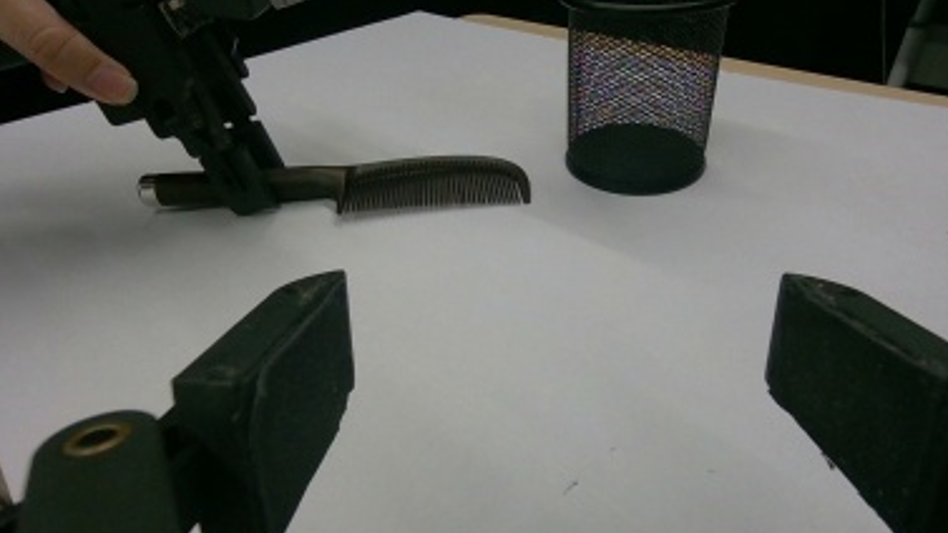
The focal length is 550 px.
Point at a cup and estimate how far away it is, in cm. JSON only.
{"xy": [647, 16], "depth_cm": 24.2}
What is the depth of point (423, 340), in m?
0.222
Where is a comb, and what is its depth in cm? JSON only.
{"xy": [436, 182], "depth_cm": 31.3}
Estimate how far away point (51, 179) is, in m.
0.355
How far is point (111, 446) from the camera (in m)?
0.058
